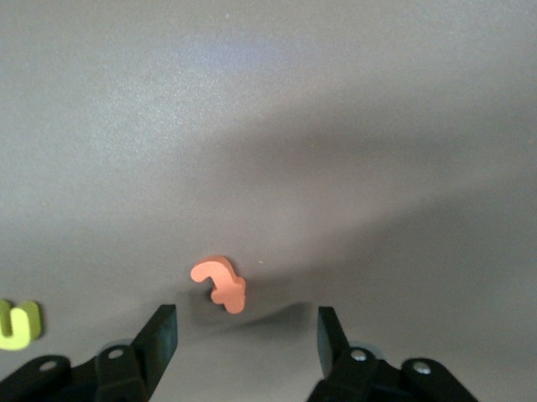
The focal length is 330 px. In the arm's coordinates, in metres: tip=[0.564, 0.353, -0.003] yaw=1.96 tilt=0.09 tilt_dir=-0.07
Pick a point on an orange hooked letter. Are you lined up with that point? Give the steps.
Orange hooked letter: pixel (220, 284)
Spot straight below the gripper: (249, 317)
Error right in the picture ≈ -0.014 m
Error up in the picture ≈ 0.022 m
Picture right, in the arm's axes = (cos(yaw), sin(yaw)) = (cos(1.96), sin(1.96)) = (-0.379, 0.925)
Picture up, in the arm's axes = (-sin(yaw), cos(yaw)) = (-0.925, -0.379)
Move = error right × picture right + error up × picture up = -0.014 × (-0.379, 0.925) + 0.022 × (-0.925, -0.379) = (-0.015, -0.021) m
New position = tip + move = (0.564, 0.353) + (-0.015, -0.021) = (0.549, 0.332) m
Distance to move = √((-0.015)² + (-0.021)²) = 0.026 m
Lined up (within 0.02 m)? 0.026 ≥ 0.02, so no
